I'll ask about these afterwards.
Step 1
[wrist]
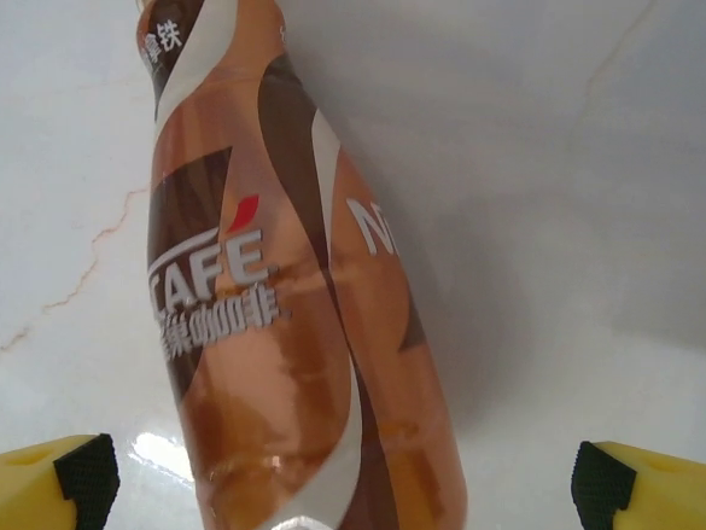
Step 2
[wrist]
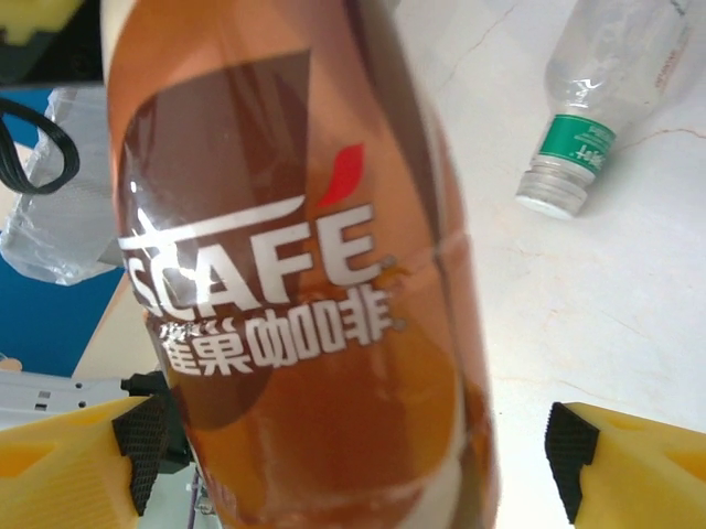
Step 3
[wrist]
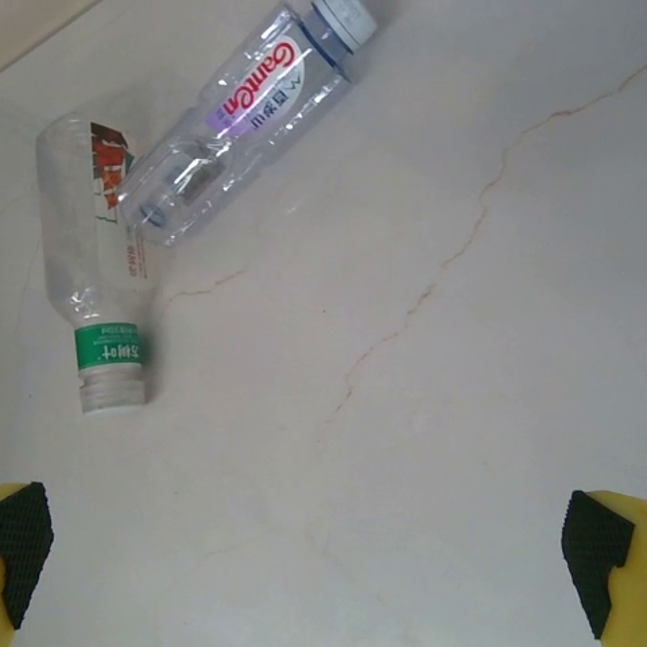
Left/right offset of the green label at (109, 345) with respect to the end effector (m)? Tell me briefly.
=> Approximately 0.126 m left.
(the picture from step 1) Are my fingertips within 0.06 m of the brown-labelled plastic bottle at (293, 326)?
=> yes
